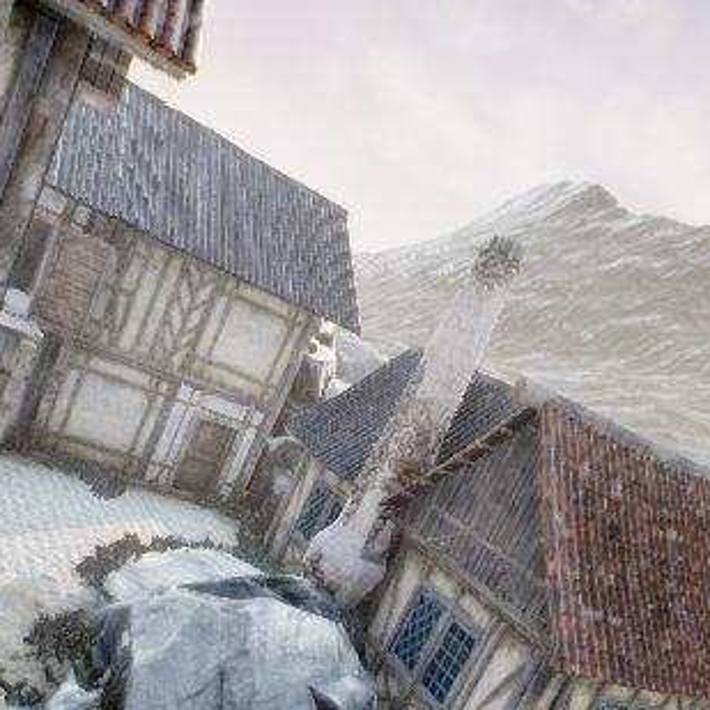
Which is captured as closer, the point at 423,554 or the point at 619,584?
the point at 619,584

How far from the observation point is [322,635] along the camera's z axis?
1088cm

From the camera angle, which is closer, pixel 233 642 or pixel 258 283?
pixel 233 642

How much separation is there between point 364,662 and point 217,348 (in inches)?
373

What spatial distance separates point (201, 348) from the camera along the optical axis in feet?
61.0

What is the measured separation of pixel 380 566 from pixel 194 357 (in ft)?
27.3

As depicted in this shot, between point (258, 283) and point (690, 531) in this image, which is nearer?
point (690, 531)

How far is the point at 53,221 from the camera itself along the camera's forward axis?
16392 millimetres

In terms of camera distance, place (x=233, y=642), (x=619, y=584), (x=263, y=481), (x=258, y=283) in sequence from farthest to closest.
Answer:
(x=263, y=481) > (x=258, y=283) > (x=619, y=584) > (x=233, y=642)

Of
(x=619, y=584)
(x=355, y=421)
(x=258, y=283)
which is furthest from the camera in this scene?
(x=258, y=283)

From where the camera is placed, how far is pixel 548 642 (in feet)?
30.3

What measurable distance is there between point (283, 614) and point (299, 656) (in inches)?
26.1

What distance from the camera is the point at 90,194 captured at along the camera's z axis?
16.2 m

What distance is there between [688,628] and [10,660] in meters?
9.84

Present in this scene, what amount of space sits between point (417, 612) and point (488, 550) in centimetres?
184

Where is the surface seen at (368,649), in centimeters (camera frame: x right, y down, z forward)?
(24, 515, 1211)

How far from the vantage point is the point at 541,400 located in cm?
1055

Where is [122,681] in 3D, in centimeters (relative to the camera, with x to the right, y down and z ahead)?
(-286, 401, 835)

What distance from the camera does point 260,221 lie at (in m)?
19.9

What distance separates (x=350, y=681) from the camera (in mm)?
10788

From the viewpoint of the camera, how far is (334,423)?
55.0 feet

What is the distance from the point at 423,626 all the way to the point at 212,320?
1004 cm

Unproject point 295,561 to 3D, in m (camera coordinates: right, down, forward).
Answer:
(-1.36, 4.69, 15.91)
